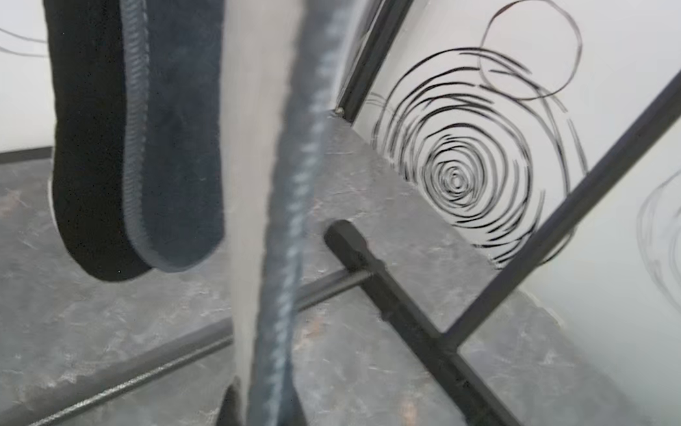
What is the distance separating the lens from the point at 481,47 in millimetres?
621

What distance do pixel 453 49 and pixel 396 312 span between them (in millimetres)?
376

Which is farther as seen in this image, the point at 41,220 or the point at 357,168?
the point at 357,168

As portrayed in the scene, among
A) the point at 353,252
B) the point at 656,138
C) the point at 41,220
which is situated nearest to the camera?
the point at 656,138

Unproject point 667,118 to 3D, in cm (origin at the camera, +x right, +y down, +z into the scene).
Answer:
(18.9, -5.6, 29.7)

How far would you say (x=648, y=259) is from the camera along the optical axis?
0.555m

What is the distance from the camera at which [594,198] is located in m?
0.333

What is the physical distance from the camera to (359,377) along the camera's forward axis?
414 millimetres

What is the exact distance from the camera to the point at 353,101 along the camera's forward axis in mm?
765

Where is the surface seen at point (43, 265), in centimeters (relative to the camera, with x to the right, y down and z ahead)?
(-25.2, 4.3, 33.7)

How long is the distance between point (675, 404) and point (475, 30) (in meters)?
0.457

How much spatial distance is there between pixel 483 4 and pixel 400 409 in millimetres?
484

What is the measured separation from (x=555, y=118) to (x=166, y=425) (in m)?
0.534

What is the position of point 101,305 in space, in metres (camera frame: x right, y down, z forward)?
(-0.198, 0.072, 0.341)

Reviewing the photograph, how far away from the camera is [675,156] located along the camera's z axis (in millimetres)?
517

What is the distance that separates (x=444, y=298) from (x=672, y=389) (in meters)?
0.252

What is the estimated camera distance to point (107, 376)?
12.22 inches

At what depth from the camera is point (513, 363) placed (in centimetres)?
50.8

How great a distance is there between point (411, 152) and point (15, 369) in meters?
0.597

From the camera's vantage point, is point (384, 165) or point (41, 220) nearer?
point (41, 220)

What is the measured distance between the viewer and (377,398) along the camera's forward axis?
0.408 metres

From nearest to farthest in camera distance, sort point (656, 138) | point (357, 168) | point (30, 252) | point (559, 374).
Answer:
point (656, 138) < point (30, 252) < point (559, 374) < point (357, 168)

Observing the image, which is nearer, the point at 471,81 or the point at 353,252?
the point at 353,252
